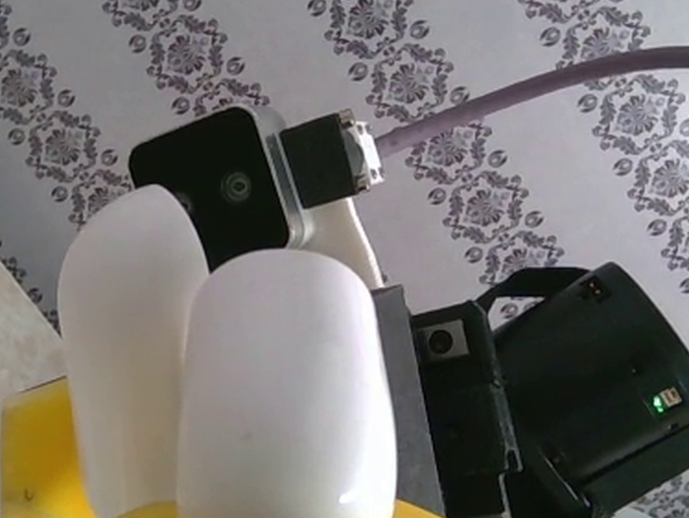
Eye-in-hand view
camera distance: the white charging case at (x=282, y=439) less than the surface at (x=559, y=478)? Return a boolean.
True

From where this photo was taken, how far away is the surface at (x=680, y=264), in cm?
62.5cm

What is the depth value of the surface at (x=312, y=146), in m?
0.198m

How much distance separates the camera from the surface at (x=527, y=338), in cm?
24.3cm

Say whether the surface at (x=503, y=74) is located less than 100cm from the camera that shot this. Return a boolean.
True

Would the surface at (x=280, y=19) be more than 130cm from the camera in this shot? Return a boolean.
False

